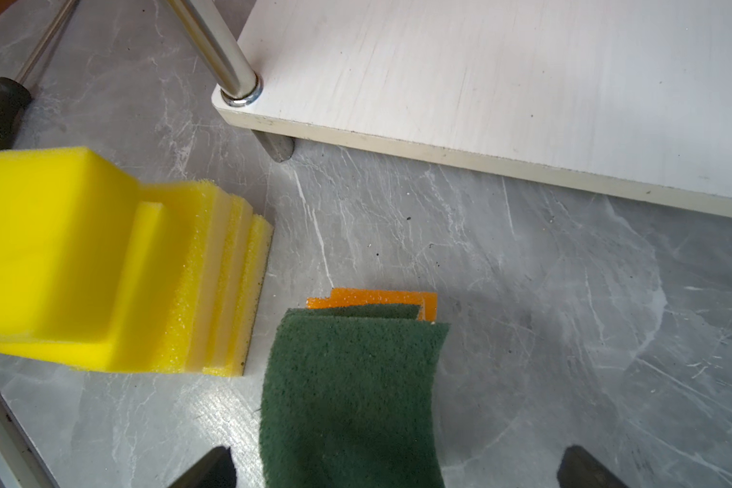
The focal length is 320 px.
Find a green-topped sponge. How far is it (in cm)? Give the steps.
Position in the image: (333, 434)
Endpoints: (260, 449), (433, 439)
Span in pixels = √((433 − 260)² + (449 − 439)²) = 173 px
Actual span ≈ 6.4 cm
Distance = focal length × actual span ÷ span in pixels = 320 × 6.4 ÷ 173 = 11.8 cm
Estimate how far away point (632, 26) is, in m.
0.217
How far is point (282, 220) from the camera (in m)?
0.277
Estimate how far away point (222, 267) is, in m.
0.223
